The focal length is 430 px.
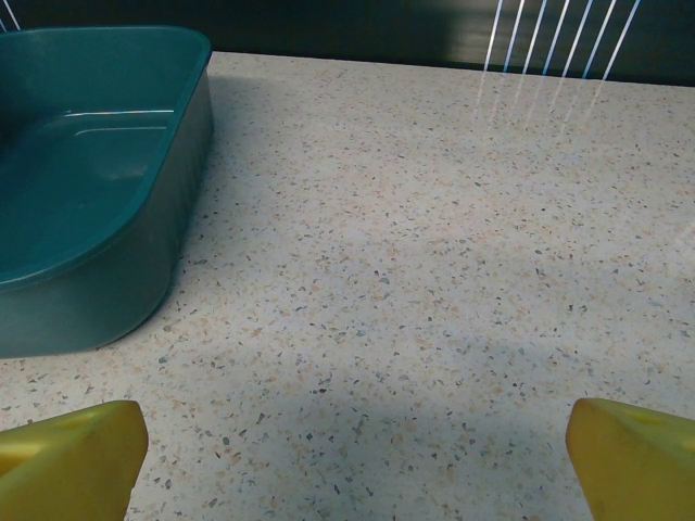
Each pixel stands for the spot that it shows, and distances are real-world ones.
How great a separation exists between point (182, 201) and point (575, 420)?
0.21 meters

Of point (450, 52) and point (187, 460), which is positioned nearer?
point (187, 460)

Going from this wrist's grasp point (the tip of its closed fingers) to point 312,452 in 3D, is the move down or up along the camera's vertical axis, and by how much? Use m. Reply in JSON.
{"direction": "down", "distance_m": 0.038}

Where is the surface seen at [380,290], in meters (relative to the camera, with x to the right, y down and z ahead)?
(0.016, 0.013, 0.220)

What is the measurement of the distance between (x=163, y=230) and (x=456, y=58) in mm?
340

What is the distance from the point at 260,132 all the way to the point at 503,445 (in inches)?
10.58

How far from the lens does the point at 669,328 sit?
0.671ft

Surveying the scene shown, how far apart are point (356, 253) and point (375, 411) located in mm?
92

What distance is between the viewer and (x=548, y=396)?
0.18 m

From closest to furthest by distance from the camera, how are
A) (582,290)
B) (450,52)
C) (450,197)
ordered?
(582,290) < (450,197) < (450,52)

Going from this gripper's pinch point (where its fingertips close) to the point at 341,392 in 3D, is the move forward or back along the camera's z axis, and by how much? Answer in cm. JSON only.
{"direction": "forward", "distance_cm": 8.9}

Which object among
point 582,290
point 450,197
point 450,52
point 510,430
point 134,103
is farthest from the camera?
point 450,52

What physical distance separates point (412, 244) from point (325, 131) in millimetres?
135

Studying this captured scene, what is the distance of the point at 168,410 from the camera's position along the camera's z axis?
0.18 meters

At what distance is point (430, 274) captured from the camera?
0.748 feet

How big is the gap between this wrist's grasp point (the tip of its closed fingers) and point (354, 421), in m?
0.09

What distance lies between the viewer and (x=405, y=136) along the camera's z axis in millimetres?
323

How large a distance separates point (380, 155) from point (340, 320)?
146mm

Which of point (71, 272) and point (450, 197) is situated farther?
point (450, 197)

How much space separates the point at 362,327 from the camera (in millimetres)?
205

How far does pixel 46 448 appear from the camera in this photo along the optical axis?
0.230ft

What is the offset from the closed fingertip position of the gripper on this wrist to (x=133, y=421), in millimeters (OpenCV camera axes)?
(-47, -1, -3)

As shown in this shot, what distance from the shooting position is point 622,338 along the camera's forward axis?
0.20 meters

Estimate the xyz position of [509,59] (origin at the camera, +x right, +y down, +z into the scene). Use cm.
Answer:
(15.3, -19.6, 40.1)

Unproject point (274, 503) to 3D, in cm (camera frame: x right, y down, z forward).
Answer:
(-2.7, 8.6, 15.3)

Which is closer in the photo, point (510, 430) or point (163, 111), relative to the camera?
point (510, 430)

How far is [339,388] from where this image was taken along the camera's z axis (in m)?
0.18
